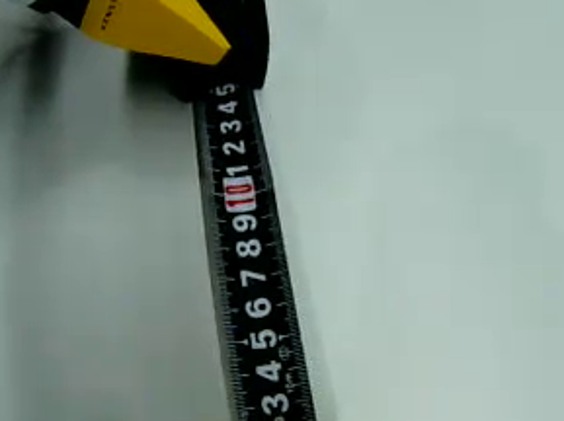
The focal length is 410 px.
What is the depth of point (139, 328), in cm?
13.2
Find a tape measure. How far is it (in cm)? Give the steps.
Location: (256, 314)
Endpoints: (216, 301), (291, 289)
Size in pixels = sqrt((291 - 216)**2 + (301 - 289)**2) = 76 px
Real size ~ 2.3 cm
Distance = focal length * real size / size in pixels = 410 * 2.3 / 76 = 12.4 cm
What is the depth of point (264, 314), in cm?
11.9
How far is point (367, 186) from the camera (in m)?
0.144
